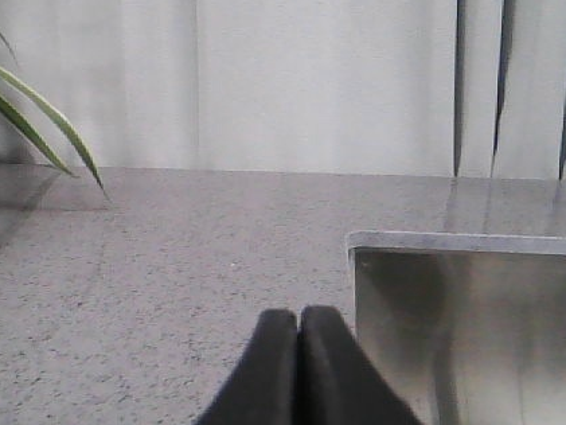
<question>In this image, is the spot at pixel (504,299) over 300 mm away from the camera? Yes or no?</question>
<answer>Yes</answer>
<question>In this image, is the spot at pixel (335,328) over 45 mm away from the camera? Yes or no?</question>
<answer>Yes</answer>
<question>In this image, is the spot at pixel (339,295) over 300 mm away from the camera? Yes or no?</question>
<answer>Yes</answer>
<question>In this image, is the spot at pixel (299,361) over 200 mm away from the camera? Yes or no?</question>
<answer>No</answer>
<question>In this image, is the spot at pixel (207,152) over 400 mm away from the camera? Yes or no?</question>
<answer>Yes</answer>
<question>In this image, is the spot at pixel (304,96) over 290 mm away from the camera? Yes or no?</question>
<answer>Yes</answer>
